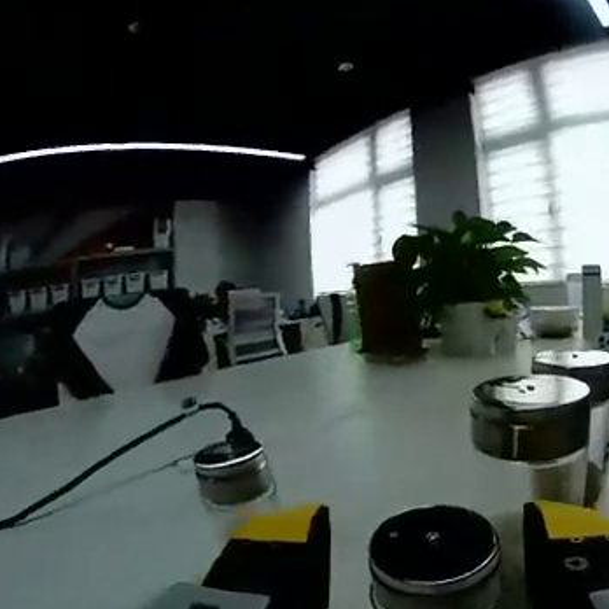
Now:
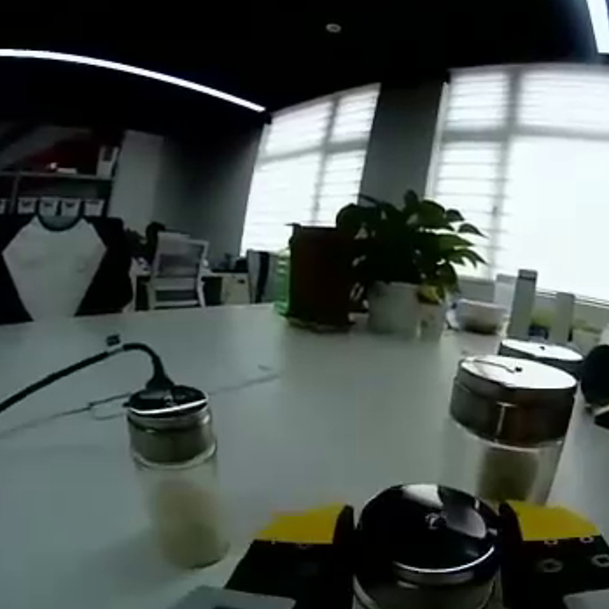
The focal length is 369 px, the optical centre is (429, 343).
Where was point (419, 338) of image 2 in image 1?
[493, 354]
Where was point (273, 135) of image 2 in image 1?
[321, 180]
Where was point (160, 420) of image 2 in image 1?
[223, 471]
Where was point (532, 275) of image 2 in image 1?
[595, 270]
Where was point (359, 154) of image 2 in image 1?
[408, 182]
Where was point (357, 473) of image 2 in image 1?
[426, 498]
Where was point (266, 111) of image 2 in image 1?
[308, 158]
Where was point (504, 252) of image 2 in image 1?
[568, 250]
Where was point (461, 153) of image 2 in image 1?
[505, 159]
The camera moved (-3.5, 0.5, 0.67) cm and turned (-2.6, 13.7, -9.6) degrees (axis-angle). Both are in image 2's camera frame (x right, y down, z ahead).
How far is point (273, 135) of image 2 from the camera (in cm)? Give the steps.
In image 1: (321, 180)
Lens distortion: too large to triangulate
Depth by eye ≈ 353.4 cm
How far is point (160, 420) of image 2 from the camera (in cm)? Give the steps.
In image 1: (223, 471)
Lens distortion: too large to triangulate
Depth by eye ≈ 12.4 cm
